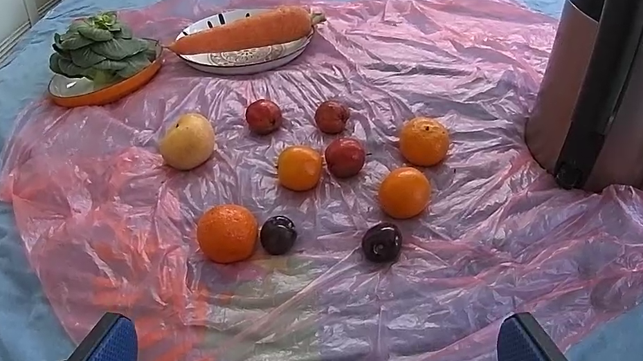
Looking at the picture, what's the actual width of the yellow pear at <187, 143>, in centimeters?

5.4 centimeters.

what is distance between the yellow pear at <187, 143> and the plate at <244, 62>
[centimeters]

19.8 centimeters.

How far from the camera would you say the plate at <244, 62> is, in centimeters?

51.4 centimeters.

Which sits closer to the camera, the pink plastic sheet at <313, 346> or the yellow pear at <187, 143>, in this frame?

The pink plastic sheet.

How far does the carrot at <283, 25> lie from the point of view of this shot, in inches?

20.7 inches.

